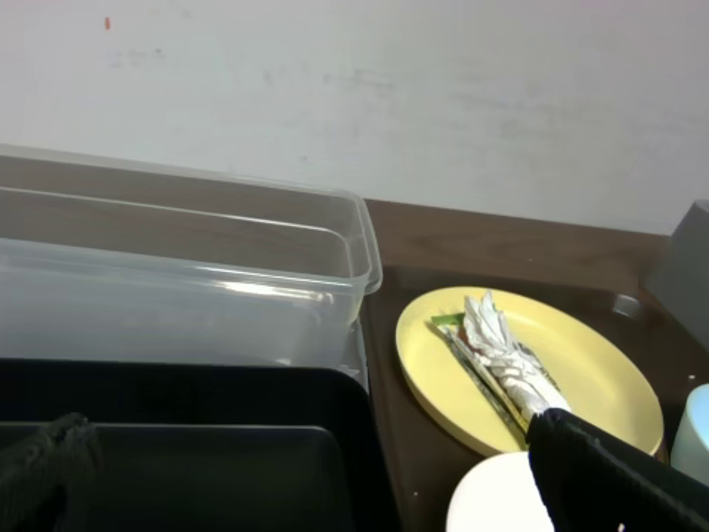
What two moves in the plane perpendicular to the gripper's axis would put the TCP in line with the black tray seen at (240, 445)?
1. 4.1cm right / 14.3cm down 2. 4.1cm left / 14.3cm down 3. 4.1cm left / 14.3cm up 4. 4.1cm right / 14.3cm up
Answer: 2
What is the forward (approach-axis) distance from the jaw tips to the black tray?
1. 13.3cm 2. 8.9cm 3. 5.9cm 4. 3.9cm
Answer: 1
